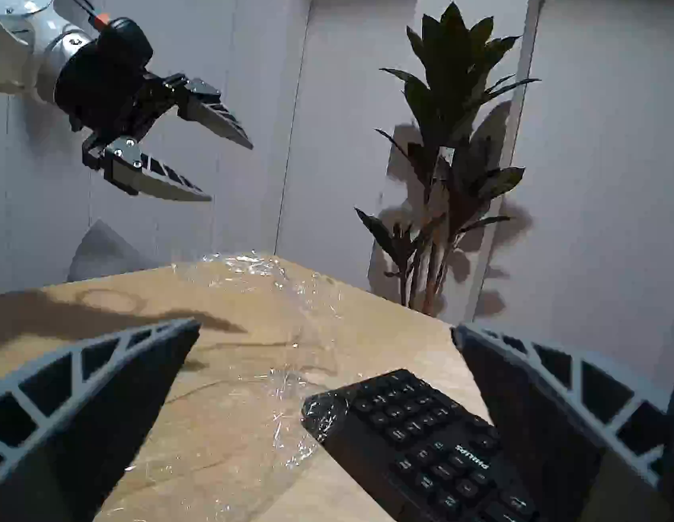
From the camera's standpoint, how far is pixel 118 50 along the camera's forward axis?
290 mm

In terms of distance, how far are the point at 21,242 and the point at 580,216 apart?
8.520 ft

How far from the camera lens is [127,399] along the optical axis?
0.08 m

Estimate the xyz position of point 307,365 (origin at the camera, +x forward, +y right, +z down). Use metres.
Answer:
(0.413, -0.030, 0.110)

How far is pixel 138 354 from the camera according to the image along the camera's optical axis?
0.273 ft

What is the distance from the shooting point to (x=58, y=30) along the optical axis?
0.29 metres

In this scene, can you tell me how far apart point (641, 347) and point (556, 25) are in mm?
1395

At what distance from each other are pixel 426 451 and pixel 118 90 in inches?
15.40

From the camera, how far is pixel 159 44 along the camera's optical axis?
192.5 cm

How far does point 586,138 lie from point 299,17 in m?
1.67

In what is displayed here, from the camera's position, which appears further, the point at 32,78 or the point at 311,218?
the point at 311,218

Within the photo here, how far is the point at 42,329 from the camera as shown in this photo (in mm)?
378

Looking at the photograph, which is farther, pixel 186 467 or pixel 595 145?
pixel 595 145

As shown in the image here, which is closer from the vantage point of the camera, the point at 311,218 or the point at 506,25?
the point at 506,25

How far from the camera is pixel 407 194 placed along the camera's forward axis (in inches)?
70.21

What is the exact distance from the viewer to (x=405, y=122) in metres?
1.79

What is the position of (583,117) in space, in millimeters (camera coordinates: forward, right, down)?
(1481, 1030, -576)

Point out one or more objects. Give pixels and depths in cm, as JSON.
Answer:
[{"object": "keyboard", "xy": [444, 458], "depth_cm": 28.2}]
